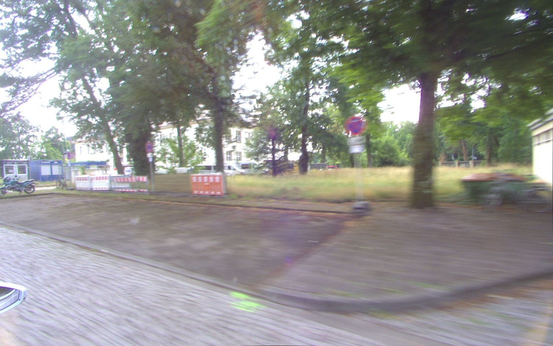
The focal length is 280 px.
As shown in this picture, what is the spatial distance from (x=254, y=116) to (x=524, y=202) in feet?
35.0

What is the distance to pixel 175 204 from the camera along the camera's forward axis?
12318mm

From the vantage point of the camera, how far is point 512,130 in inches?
1376

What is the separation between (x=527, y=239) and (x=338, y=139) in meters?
29.7

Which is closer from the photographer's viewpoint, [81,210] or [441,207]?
[441,207]

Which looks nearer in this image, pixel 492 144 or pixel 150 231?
pixel 150 231

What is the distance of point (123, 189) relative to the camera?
58.9 feet

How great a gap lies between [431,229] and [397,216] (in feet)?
4.41

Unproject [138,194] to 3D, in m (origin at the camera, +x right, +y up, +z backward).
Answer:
(-7.94, -0.91, -16.25)

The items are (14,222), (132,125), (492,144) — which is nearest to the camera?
(14,222)

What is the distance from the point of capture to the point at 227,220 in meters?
8.41

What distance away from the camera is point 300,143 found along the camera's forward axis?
4070 centimetres

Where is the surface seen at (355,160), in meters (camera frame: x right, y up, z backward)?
(13.71, 2.96, -49.50)

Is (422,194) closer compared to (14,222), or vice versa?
(422,194)

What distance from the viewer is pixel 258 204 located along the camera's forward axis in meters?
10.7

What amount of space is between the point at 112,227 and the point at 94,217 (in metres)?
2.24

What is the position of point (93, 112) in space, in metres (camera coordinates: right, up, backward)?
(-12.83, 4.41, -19.76)

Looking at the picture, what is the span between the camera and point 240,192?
1330 centimetres

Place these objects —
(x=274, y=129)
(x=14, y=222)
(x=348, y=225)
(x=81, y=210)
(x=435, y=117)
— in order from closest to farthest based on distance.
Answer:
(x=348, y=225)
(x=435, y=117)
(x=14, y=222)
(x=81, y=210)
(x=274, y=129)

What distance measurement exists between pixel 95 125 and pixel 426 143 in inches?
825

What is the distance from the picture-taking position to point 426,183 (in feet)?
26.4

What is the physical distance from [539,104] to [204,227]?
13.3 m

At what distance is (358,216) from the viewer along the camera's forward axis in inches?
326
